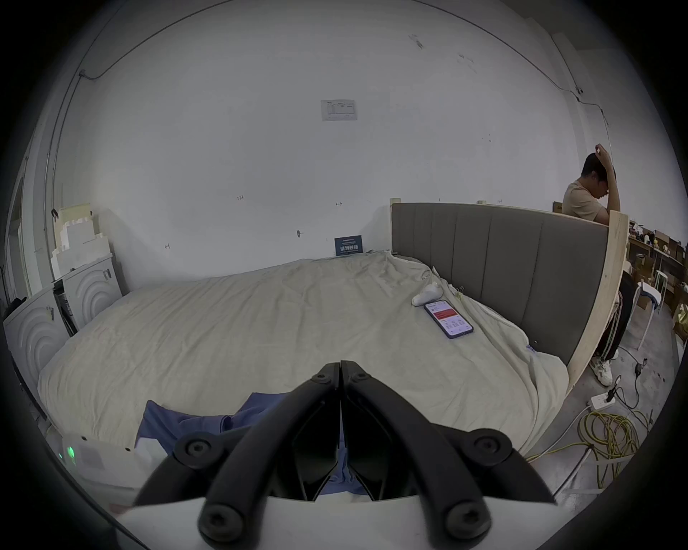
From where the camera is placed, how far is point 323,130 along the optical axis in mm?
1048

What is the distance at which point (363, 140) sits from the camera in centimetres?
110.9

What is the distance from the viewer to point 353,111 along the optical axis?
3.379 feet

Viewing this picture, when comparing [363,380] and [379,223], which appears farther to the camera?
[379,223]

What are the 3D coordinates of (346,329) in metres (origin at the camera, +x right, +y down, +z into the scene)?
(0.006, 0.144, 0.536)

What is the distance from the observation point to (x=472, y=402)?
273 mm

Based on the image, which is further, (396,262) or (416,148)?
(416,148)

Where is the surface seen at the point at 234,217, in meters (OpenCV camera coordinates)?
(-0.688, -0.364, 1.128)

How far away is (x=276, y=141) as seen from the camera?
1.02 metres

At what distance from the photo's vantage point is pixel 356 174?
3.857ft

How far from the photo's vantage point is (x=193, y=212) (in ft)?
3.47

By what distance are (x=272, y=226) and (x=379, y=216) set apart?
0.69 m

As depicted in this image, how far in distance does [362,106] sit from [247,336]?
1423 mm

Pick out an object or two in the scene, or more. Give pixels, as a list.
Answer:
- shirt (178, 419)
- person (588, 196)

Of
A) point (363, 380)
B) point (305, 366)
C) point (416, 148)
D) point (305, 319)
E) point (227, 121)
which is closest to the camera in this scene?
point (363, 380)

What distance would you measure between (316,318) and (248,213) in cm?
90.3

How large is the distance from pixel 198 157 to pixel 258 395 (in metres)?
1.40

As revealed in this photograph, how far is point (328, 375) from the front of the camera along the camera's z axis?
89 mm
